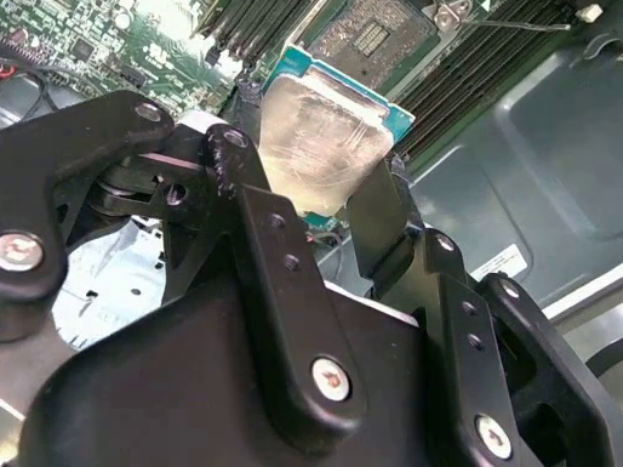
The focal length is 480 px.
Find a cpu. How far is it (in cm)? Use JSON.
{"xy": [324, 127], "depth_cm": 14.3}
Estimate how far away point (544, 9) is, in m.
0.267
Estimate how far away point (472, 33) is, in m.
0.278
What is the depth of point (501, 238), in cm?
24.5
